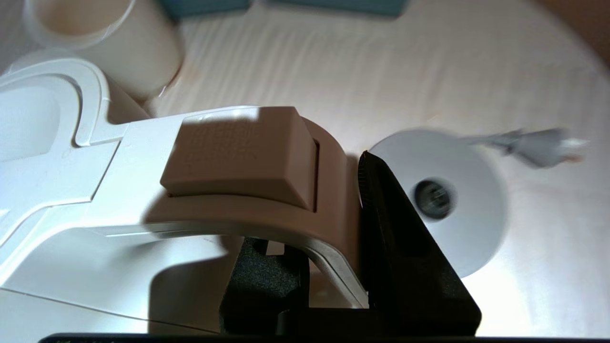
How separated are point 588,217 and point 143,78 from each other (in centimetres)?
43.5

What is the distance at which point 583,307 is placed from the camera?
0.813 feet

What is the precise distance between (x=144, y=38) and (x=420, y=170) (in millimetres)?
285

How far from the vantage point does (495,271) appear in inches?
10.11

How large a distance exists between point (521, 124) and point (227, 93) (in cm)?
30.5

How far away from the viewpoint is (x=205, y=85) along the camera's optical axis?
13.00 inches

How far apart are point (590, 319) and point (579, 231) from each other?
70 millimetres

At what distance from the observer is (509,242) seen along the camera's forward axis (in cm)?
26.2

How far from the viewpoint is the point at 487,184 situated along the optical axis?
276mm

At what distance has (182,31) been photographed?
348mm

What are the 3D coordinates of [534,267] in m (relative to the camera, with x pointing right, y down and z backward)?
(0.190, 0.079, -0.256)

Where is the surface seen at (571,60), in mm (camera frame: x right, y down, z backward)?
(283, -122, -328)

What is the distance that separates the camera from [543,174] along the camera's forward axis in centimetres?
28.9

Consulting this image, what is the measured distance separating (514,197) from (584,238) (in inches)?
2.50

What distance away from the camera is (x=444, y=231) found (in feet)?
0.87

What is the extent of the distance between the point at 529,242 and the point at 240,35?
0.35 m

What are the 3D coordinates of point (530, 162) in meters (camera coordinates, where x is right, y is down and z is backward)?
(0.212, -0.011, -0.291)

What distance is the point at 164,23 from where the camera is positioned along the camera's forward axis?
0.32 metres
